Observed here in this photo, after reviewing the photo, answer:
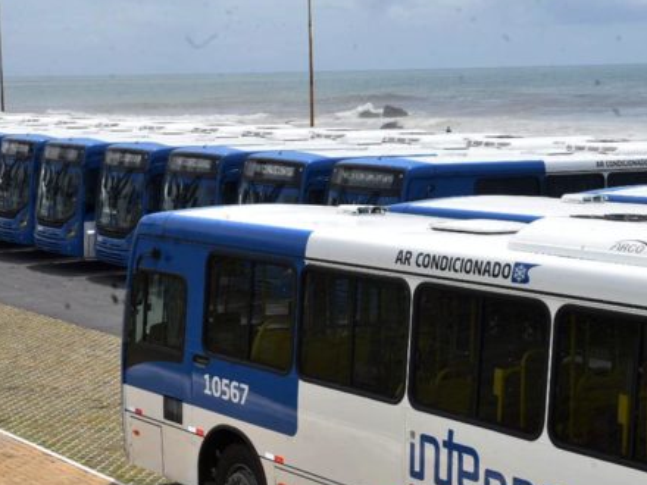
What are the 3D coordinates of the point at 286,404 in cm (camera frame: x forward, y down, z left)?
(1127, 122, 28)

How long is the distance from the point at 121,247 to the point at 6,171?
5.74m

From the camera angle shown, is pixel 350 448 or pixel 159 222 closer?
pixel 350 448

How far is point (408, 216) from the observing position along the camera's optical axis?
1223 centimetres

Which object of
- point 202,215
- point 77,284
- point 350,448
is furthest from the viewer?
point 77,284

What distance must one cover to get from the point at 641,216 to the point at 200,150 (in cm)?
1761

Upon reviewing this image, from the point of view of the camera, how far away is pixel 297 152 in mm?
25195

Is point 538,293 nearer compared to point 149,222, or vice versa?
point 538,293

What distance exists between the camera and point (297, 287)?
11157mm

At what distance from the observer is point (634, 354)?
27.2 ft

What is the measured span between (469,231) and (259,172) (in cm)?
1478

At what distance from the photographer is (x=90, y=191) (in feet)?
101

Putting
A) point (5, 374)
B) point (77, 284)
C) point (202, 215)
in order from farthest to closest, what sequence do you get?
point (77, 284), point (5, 374), point (202, 215)

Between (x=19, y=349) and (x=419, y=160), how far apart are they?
6.33 metres

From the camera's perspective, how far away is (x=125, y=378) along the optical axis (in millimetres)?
13168

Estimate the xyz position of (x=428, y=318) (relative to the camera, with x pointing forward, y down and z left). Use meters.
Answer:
(9.89, 0.50, -0.69)

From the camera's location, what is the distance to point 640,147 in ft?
86.7

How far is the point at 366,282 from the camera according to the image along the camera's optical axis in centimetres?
1044

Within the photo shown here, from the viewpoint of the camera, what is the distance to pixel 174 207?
1077 inches

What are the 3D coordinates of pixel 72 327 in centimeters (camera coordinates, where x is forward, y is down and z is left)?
(2341, 131, 387)

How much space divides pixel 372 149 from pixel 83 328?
21.2 feet

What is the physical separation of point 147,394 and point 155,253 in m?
1.21

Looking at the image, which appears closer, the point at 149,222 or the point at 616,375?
the point at 616,375
